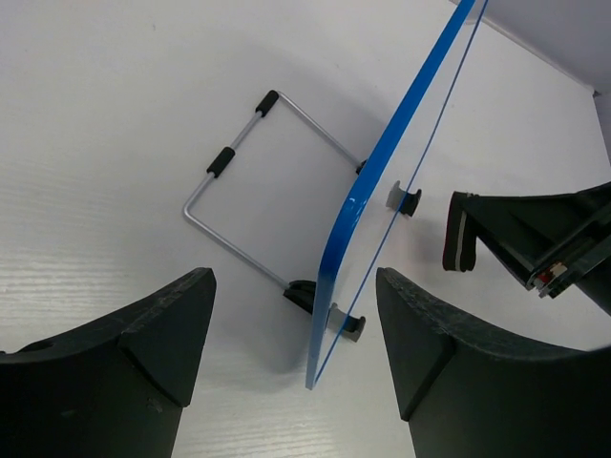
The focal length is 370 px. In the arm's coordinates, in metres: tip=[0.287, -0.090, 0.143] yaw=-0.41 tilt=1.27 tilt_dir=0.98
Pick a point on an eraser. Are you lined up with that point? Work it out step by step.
Eraser: pixel (458, 243)
Where the gripper would land if it went straight down: (205, 313)
Error right in the image ≈ 0.197 m
Error up in the image ≈ 0.063 m
Image right, in the arm's axes = (cos(yaw), sin(yaw)) = (cos(-0.41), sin(-0.41)) = (0.917, -0.399)
Image up, in the arm's axes = (-sin(yaw), cos(yaw)) = (0.399, 0.917)
Move = error right × image right + error up × image up = 0.197 × (0.917, -0.399) + 0.063 × (0.399, 0.917) = (0.206, -0.021) m
Goal = tip + move = (0.287, -0.090) + (0.206, -0.021) = (0.493, -0.111) m
Length of the move = √(0.206² + (-0.021)²) = 0.207 m
Lined up (within 0.02 m)? 0.207 ≥ 0.02, so no
